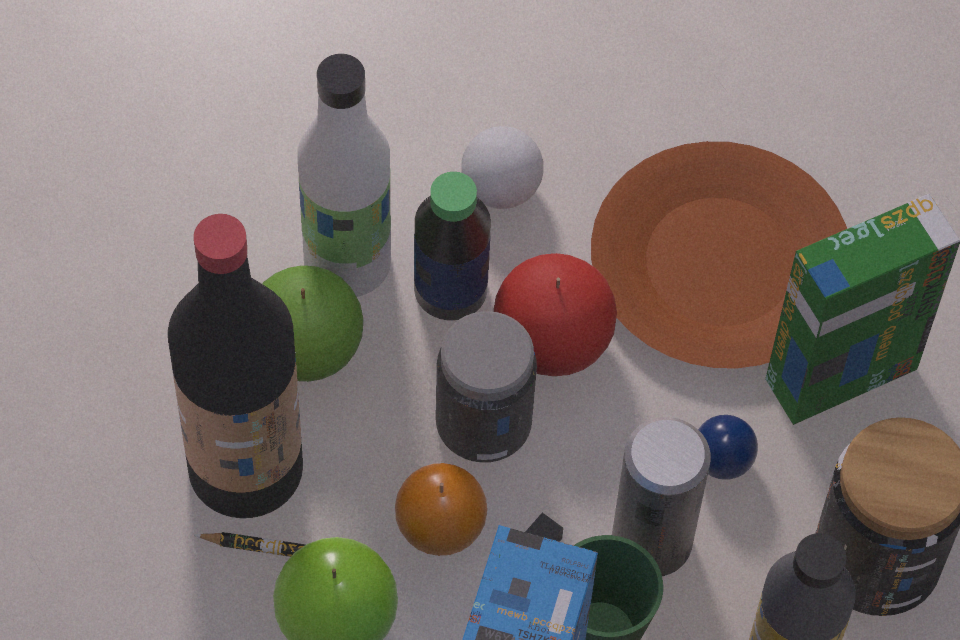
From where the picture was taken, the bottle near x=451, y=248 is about 188 cm away.
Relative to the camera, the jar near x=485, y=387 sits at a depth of 182 cm.
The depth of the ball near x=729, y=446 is 187 cm.
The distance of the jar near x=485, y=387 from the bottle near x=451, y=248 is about 11 cm.
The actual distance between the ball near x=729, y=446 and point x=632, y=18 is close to 37 cm.
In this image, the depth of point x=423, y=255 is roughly 190 cm.
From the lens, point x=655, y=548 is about 182 cm away.
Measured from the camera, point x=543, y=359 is 189 cm away.
